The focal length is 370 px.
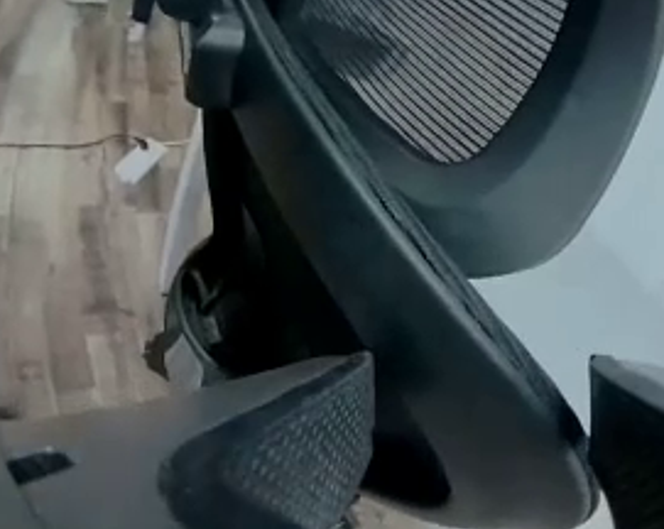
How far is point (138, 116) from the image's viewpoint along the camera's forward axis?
147.1 centimetres

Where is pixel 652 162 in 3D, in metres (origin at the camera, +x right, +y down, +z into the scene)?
(0.847, -0.242, 0.712)

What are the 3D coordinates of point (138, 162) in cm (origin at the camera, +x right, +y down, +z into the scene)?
(-73.8, -33.9, 139.0)

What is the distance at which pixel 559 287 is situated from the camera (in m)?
1.010

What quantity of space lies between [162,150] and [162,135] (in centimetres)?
5.8

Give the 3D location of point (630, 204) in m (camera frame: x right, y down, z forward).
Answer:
(0.811, -0.133, 0.788)

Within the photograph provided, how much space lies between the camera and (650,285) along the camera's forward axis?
30.47 inches

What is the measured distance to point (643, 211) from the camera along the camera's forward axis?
0.761m

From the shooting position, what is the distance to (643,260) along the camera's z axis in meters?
0.782

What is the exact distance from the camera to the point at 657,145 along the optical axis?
69.0cm

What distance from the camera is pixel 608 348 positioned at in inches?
35.62

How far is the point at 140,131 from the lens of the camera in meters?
1.439

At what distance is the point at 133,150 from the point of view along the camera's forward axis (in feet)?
4.543
